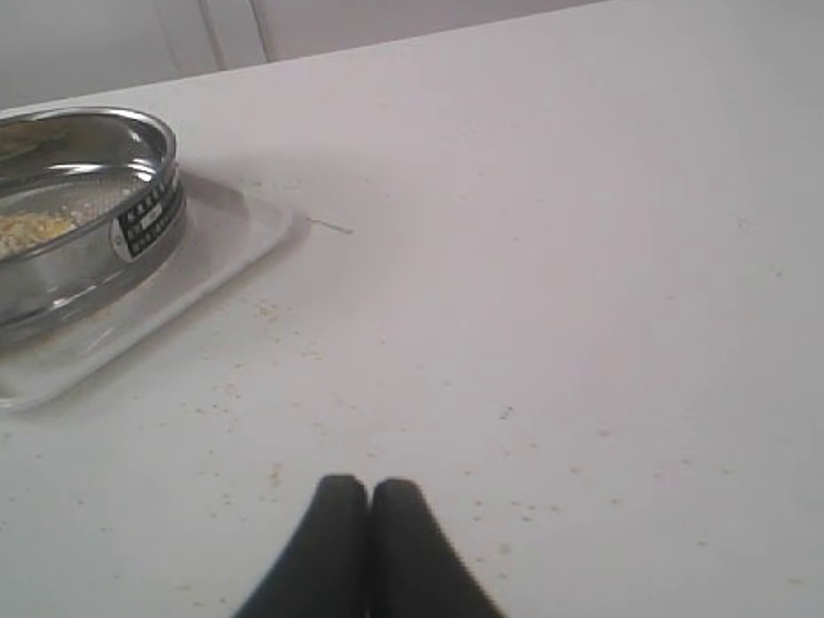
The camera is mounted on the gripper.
1. Left or right of the gripper: the white tray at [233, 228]?
[A] left
[B] right
A
2. Estimate how far from the lens the white tray is.
[A] 255 millimeters
[B] 506 millimeters
B
